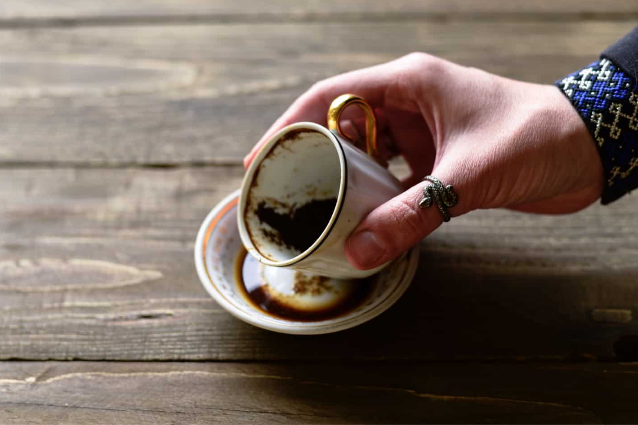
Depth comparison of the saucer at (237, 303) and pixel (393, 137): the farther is pixel (393, 137).
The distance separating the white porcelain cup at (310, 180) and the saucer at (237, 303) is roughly 7.5 centimeters.
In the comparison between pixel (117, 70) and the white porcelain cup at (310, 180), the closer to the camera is the white porcelain cup at (310, 180).
